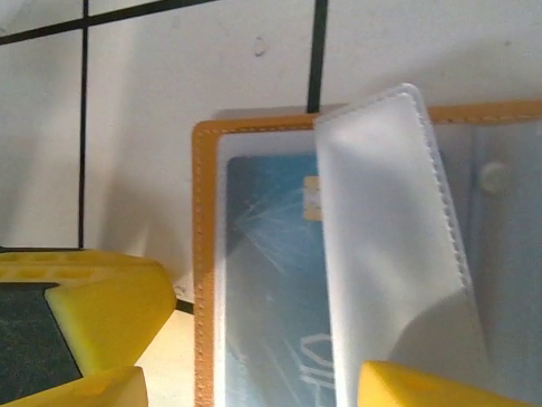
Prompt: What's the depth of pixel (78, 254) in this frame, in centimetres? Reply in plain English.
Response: In camera coordinates, pixel (78, 254) has a depth of 14.6 centimetres.

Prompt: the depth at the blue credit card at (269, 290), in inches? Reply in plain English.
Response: From where the picture was taken, the blue credit card at (269, 290) is about 4.6 inches away.

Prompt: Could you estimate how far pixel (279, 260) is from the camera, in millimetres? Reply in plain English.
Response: Pixel (279, 260) has a depth from the camera of 114 millimetres.

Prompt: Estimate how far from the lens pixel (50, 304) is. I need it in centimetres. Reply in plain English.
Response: The depth of pixel (50, 304) is 10.7 centimetres.

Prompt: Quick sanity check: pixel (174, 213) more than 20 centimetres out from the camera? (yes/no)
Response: No.

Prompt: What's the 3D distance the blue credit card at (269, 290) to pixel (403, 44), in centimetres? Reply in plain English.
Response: The blue credit card at (269, 290) and pixel (403, 44) sit about 6.9 centimetres from each other.

